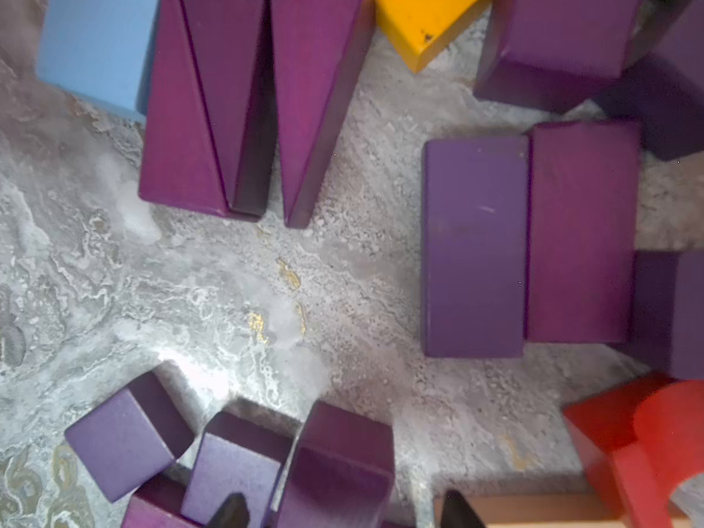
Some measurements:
With x increasing toward the image's left edge, which of the purple brick located at (x=476, y=171) or the purple cube located at (x=129, y=439) has the larger x? The purple cube.
Would moving the purple cube located at (x=129, y=439) rightward in the camera view bring it horizontally closer to the purple brick located at (x=476, y=171)? Yes.
